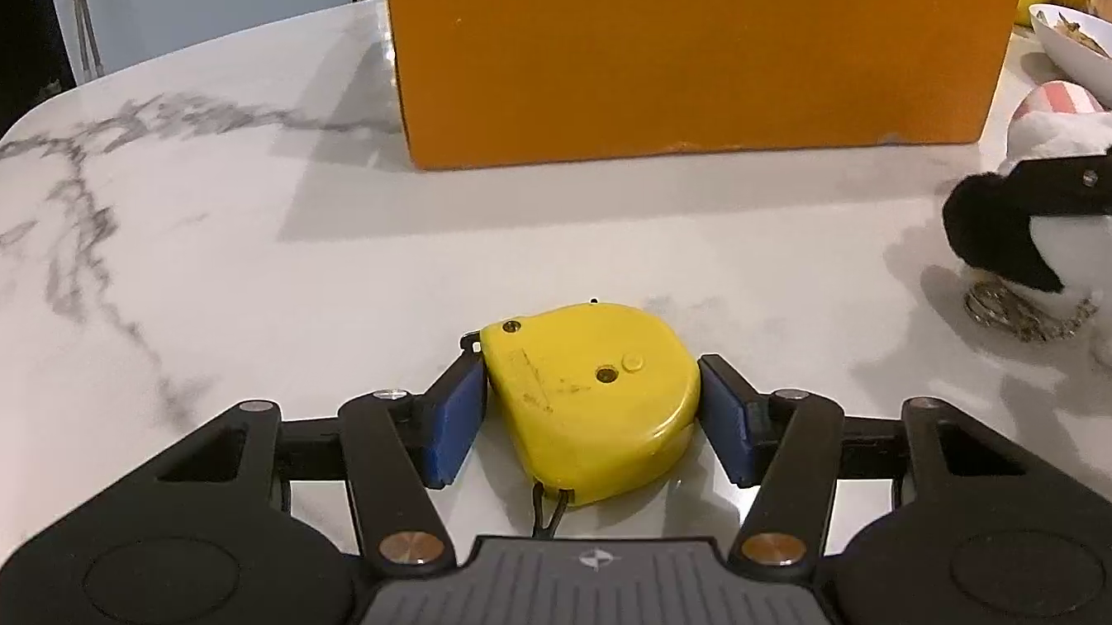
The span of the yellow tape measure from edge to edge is 5 cm.
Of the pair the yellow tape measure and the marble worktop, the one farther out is the marble worktop.
